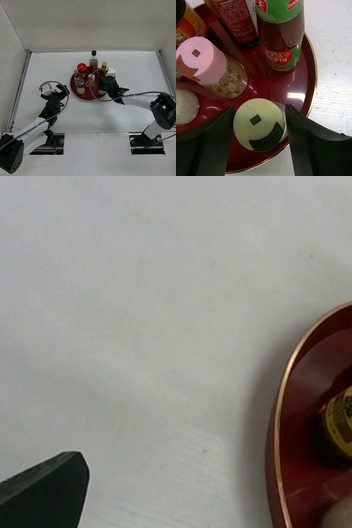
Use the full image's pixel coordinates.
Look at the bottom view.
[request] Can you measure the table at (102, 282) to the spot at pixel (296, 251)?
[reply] 7 inches.
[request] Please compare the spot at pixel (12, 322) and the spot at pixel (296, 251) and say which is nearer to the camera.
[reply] The spot at pixel (12, 322).
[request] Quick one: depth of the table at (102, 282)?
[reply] 12 inches.
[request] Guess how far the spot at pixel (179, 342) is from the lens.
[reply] 12 inches.
